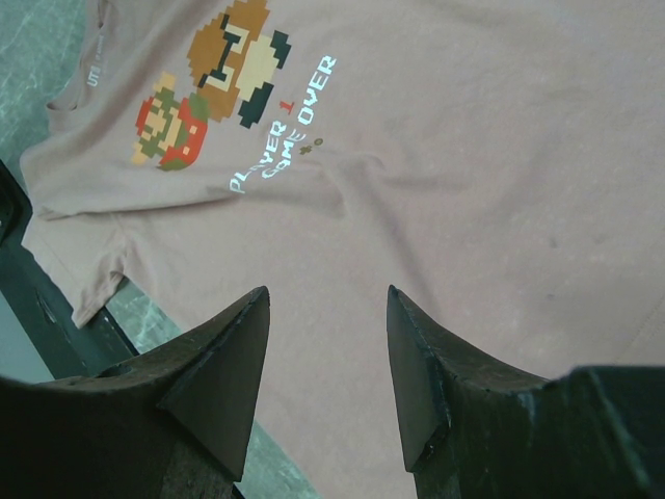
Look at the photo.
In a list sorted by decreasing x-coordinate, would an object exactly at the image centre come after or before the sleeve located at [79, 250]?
before
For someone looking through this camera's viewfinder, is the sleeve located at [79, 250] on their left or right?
left
